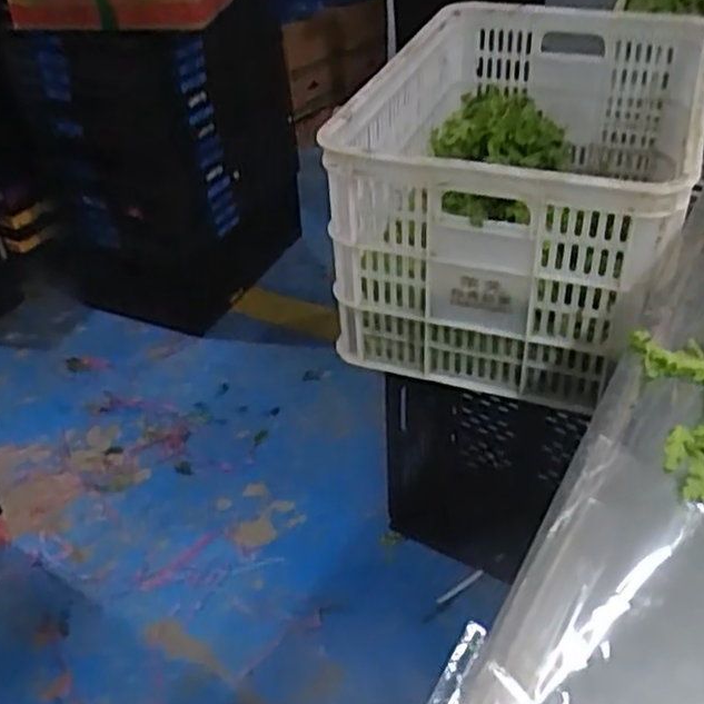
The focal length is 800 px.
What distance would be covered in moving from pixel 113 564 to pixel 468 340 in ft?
3.132

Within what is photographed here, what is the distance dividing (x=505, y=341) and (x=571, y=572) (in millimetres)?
506

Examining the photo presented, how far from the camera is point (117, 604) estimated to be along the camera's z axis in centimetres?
152.8

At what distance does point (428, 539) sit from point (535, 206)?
96.1 centimetres

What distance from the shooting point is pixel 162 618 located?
4.836 feet

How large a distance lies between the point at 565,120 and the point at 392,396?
61.0cm

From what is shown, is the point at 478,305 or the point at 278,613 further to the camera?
the point at 278,613

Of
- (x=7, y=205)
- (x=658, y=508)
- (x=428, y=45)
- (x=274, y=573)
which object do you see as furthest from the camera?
(x=7, y=205)

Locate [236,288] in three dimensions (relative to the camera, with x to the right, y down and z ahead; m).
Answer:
(-0.343, -0.188, 2.382)

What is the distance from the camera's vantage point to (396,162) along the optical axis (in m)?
0.897

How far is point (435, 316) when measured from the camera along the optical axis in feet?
3.250

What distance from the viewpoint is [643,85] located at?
1282 millimetres

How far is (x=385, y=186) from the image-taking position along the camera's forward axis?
925 mm

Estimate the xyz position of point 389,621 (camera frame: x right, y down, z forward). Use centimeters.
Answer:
(7.0, 50.0, 147.8)

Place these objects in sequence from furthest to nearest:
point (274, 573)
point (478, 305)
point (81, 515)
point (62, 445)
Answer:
point (62, 445) → point (81, 515) → point (274, 573) → point (478, 305)

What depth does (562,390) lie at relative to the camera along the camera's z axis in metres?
1.002

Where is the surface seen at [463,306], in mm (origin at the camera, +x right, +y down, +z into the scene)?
(135, -55, 975)

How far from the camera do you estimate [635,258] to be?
0.855 m

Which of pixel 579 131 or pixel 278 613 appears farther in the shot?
pixel 278 613

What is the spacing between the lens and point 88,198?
82.48 inches

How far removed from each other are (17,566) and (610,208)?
1.359 meters

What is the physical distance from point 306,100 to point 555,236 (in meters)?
1.965
